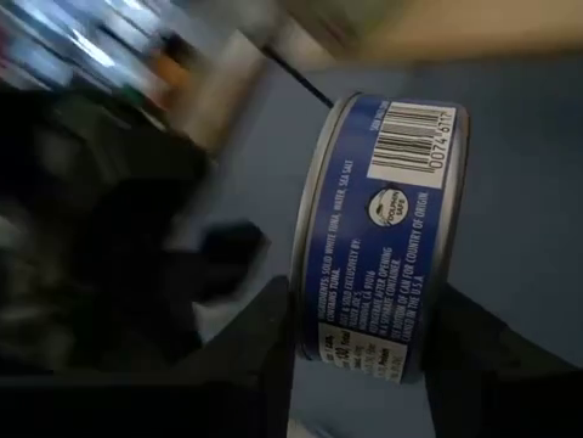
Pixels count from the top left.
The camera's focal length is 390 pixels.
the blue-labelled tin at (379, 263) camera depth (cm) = 9.2
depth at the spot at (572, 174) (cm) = 26.9
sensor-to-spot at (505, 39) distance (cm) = 35.0
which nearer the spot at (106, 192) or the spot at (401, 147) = spot at (401, 147)
